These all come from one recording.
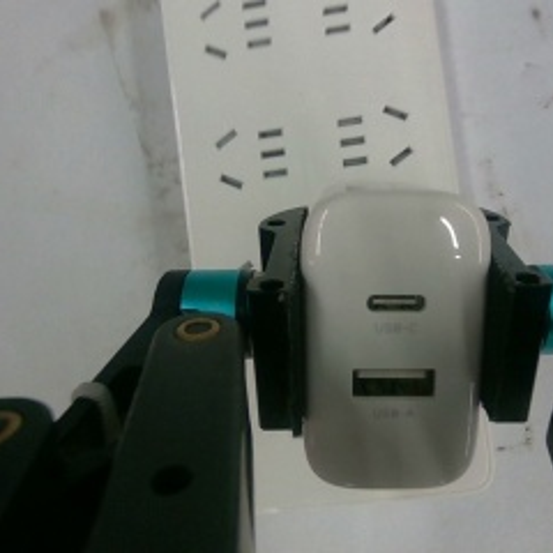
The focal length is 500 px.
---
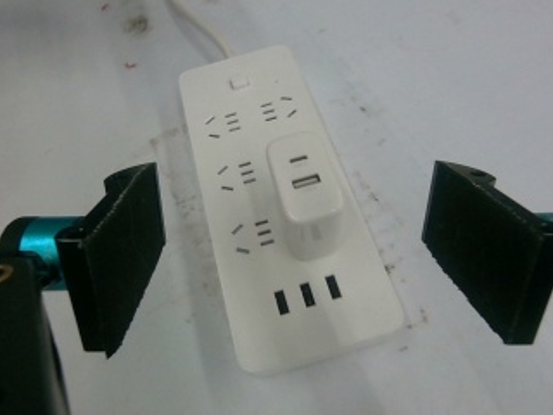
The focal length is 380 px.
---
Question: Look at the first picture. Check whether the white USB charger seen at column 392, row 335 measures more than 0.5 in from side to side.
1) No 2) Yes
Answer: 2)

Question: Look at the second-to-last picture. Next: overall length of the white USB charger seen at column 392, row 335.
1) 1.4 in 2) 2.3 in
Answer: 2)

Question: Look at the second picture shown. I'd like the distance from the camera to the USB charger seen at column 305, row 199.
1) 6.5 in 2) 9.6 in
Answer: 1)

